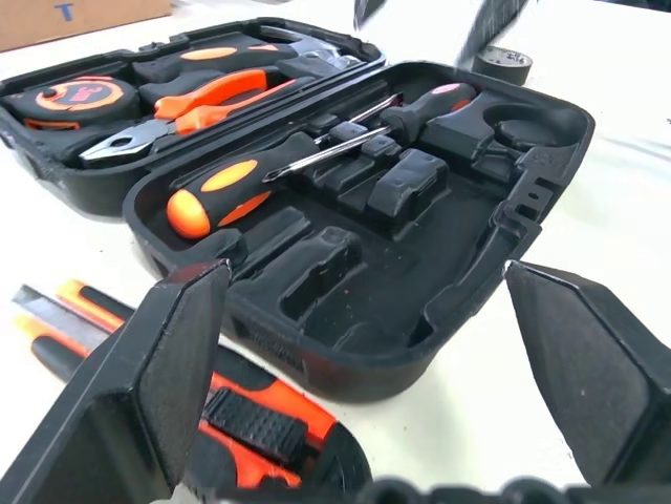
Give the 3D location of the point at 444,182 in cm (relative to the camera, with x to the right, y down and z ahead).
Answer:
(5.7, -3.8, 21.9)

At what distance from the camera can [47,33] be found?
16.19 inches

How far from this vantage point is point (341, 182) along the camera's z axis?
207mm

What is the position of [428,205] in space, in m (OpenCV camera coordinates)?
(0.048, -0.025, 0.214)

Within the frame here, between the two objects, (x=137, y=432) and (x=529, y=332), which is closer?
(x=137, y=432)

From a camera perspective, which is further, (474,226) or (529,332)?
(474,226)

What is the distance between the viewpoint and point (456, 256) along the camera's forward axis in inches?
7.51

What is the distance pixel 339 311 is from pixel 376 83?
0.19 metres

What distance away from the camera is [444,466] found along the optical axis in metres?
0.13

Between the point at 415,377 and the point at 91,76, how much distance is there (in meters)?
0.29

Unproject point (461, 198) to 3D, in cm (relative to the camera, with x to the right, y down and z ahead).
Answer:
(6.7, -2.9, 22.2)

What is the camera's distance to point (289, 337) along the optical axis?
0.419ft

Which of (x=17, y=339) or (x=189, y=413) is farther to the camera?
(x=17, y=339)

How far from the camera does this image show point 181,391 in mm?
72

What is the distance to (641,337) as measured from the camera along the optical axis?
0.07 m

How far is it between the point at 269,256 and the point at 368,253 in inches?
1.76

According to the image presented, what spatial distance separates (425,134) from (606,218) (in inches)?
4.37

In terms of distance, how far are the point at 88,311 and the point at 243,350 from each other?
60 millimetres

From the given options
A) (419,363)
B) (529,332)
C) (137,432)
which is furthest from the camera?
(419,363)

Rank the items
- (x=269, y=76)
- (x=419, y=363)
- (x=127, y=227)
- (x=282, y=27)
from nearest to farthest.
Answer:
(x=419, y=363)
(x=127, y=227)
(x=269, y=76)
(x=282, y=27)

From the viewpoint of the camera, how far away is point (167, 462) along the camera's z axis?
6.6 centimetres

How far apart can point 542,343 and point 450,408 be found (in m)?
0.06

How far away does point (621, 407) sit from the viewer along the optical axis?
64 mm
